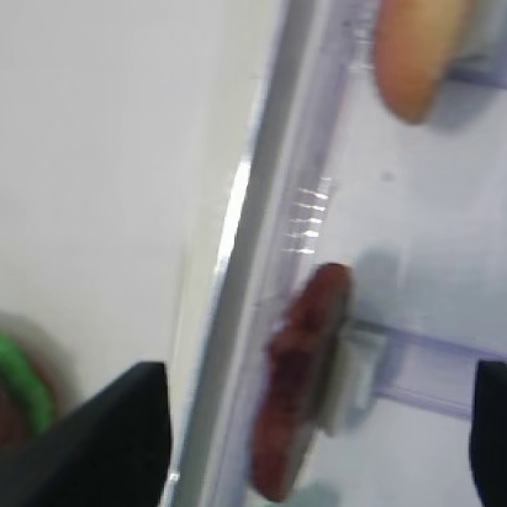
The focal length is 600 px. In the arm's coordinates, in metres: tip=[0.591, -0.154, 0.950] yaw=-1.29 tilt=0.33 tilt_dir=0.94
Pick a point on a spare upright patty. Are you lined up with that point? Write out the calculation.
Spare upright patty: pixel (300, 384)
Where the gripper would land: (390, 290)
Error right in the image ≈ -0.021 m
Error up in the image ≈ -0.019 m
Image right, in the arm's axes = (cos(yaw), sin(yaw)) = (cos(-1.29), sin(-1.29)) = (0.277, -0.961)
Image up, in the arm's axes = (-sin(yaw), cos(yaw)) = (0.961, 0.277)
Move = error right * image right + error up * image up = -0.021 * (0.277, -0.961) + (-0.019) * (0.961, 0.277) = (-0.024, 0.015) m
Target = tip + move = (0.591, -0.154) + (-0.024, 0.015) = (0.567, -0.139) m
Distance to move = sqrt((-0.024)^2 + 0.015^2) = 0.028 m
Lined up (within 0.02 m)? 0.028 >= 0.02, so no
